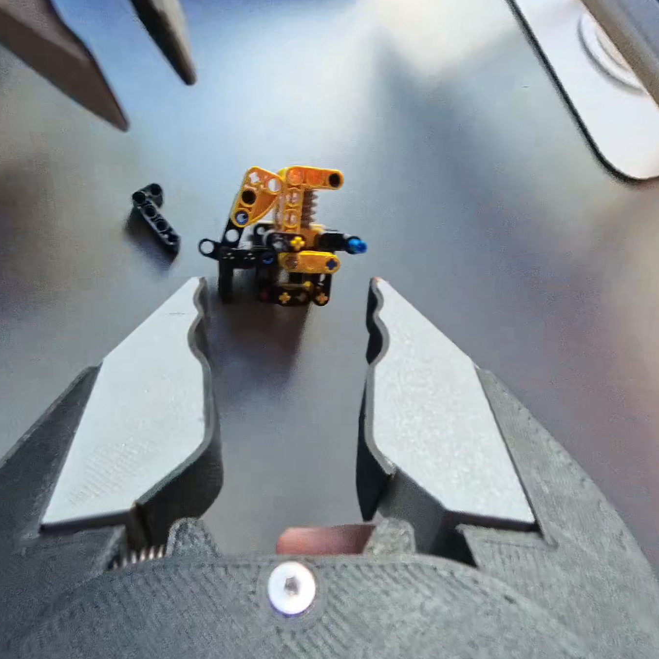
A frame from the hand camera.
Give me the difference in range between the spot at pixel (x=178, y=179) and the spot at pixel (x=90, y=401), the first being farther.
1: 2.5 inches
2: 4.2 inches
2
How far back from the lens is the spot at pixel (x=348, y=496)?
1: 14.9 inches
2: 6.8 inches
2
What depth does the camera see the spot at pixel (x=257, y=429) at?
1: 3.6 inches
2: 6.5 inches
2
